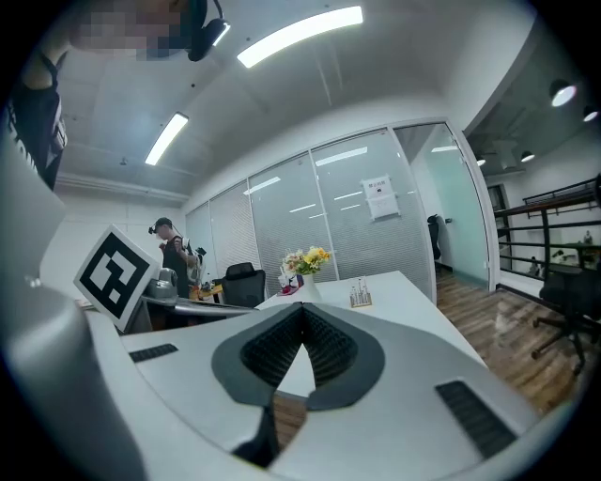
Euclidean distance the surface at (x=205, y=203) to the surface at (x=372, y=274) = 3.41m
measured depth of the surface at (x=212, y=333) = 0.06m
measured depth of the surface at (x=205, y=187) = 2.74m
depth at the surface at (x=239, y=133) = 2.33m
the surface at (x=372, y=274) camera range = 1.52m
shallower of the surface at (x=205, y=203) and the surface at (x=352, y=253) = The surface at (x=352, y=253)
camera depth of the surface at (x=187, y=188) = 3.02m
